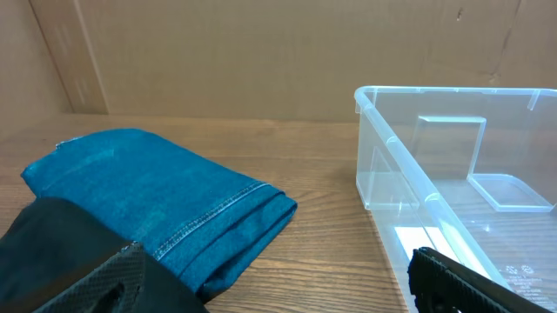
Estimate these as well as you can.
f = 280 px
**Question:** The blue cloth seen at column 205, row 216 sideways from the fingers: how far? Use millimeters. Digits only. Use signs: + is right.
**Answer:** -75

**Question:** Tell me the sideways offset of the black cloth seen at column 55, row 239 relative to the end effector. Use millimeters. Digits only. Use signs: + is right.
**Answer:** -185

**Question:** How far is the blue cloth seen at column 205, row 216 in front of your fingers, counting only the direction they point? Use millimeters. Digits only.
**Answer:** 160

**Question:** What forward advance puts the fingertips level with the black cloth seen at column 55, row 239? Use millimeters. Digits only.
**Answer:** 107

